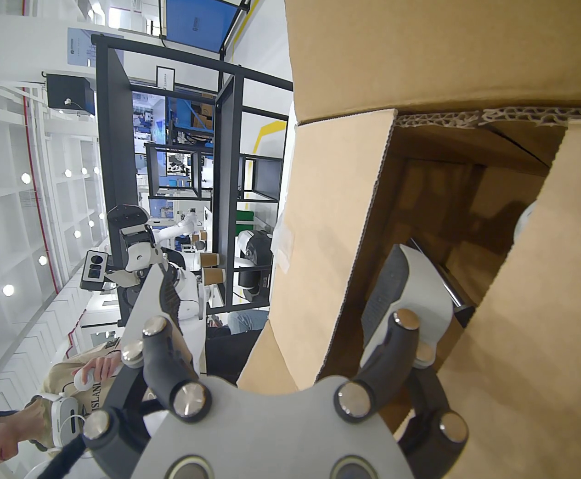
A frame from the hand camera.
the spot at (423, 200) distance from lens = 257 millimeters
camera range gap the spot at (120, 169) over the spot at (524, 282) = 548 millimeters
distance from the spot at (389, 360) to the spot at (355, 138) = 121 millimeters
